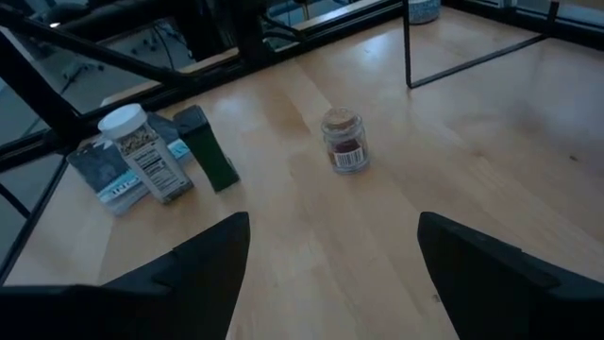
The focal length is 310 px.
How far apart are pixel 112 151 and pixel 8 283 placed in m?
0.208

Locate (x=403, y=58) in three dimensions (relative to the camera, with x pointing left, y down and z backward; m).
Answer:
(-0.151, -0.171, -0.468)

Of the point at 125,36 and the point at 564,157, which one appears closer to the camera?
the point at 564,157

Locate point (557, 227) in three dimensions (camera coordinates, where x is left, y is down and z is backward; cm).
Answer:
(-18.3, 4.2, -21.9)

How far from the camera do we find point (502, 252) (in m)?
0.072

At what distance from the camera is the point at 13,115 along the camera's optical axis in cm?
239.9

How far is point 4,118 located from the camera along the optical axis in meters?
2.389

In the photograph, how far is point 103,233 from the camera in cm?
34.8

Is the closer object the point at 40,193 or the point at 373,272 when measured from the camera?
the point at 373,272

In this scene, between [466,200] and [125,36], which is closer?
[466,200]

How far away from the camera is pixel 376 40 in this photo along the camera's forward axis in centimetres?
54.2

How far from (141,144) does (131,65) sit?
0.287 m

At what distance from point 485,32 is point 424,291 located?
0.427 m

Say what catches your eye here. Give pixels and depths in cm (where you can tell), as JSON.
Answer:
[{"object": "dark green tin", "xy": [209, 144], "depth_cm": 31.1}, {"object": "white-lidded jar", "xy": [142, 150], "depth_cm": 31.3}, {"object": "small glass jar", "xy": [343, 140]}]

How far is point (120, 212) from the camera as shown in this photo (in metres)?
0.366

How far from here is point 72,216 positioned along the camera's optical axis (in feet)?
1.279

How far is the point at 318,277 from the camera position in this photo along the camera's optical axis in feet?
0.788

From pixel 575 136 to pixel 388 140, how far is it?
0.542ft
